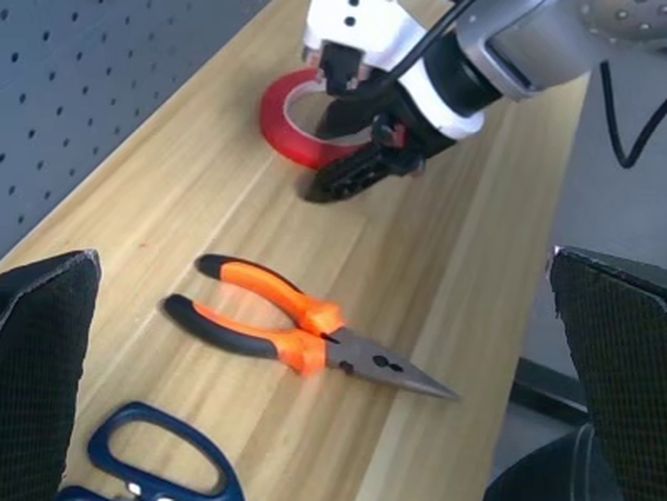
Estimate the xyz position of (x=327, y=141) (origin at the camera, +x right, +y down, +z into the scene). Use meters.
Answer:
(-0.005, -0.076, 0.458)

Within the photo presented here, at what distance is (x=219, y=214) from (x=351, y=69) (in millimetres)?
123

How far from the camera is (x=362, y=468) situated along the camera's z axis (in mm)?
328

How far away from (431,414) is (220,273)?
0.451 ft

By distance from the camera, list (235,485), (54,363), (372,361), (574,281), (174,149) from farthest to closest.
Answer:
(174,149)
(372,361)
(235,485)
(574,281)
(54,363)

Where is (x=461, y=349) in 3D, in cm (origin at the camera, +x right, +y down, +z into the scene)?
(6.9, 5.5, 37.7)

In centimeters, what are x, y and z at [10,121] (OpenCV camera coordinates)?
(-16.8, -6.7, 32.2)

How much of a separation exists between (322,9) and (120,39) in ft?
0.410

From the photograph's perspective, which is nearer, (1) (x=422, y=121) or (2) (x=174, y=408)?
(2) (x=174, y=408)

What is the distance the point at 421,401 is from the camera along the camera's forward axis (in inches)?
13.87

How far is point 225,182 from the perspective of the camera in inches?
17.14

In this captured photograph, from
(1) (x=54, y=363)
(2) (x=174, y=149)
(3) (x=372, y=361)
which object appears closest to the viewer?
(1) (x=54, y=363)

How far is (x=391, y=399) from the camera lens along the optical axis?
352mm

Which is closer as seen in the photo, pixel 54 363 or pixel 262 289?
pixel 54 363

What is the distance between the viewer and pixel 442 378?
36.2cm

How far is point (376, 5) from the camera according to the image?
387mm

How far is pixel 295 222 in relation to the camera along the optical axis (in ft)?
1.385

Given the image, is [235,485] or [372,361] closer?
[235,485]

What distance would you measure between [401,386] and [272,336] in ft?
0.232

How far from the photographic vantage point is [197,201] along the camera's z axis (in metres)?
0.421

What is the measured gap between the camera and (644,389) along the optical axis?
84mm

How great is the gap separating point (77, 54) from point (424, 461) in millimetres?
285

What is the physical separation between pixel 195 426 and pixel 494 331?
17.5 centimetres
